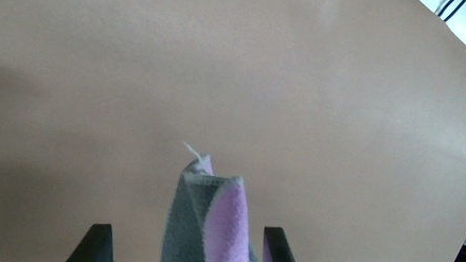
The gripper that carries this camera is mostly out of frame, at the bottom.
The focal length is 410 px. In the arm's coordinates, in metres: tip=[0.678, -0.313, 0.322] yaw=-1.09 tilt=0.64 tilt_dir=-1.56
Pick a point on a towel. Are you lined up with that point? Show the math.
Towel: pixel (216, 254)
Spot straight below the gripper: (25, 77)
Gap right in the image ≈ 0.015 m
Gap up in the image ≈ -0.006 m
Image right, in the arm's axes = (cos(yaw), sin(yaw)) = (cos(-1.09), sin(-1.09)) = (0.462, -0.887)
Image up, in the arm's axes = (-sin(yaw), cos(yaw)) = (0.887, 0.462)
Move = gap right × image right + gap up × image up = 0.015 × (0.462, -0.887) + (-0.006) × (0.887, 0.462) = (0.002, -0.016) m
Goal = tip + move = (0.678, -0.313) + (0.002, -0.016) = (0.680, -0.329) m
Length of the move = √(0.002² + (-0.016)²) = 0.016 m
Lined up (within 0.02 m)? 0.016 < 0.02, so yes
